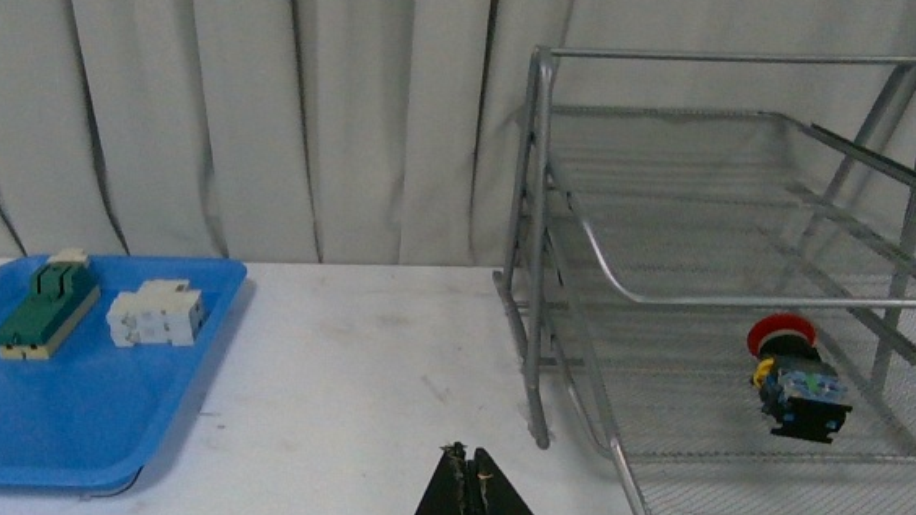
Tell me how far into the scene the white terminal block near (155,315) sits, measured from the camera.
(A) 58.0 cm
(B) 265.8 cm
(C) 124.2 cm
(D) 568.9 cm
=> A
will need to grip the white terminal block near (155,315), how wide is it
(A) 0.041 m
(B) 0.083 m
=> B
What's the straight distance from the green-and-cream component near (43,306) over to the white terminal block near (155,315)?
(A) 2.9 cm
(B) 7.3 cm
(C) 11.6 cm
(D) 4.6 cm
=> C
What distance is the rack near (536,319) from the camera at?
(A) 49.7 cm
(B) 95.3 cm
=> A
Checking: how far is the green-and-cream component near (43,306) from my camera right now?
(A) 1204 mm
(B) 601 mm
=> B
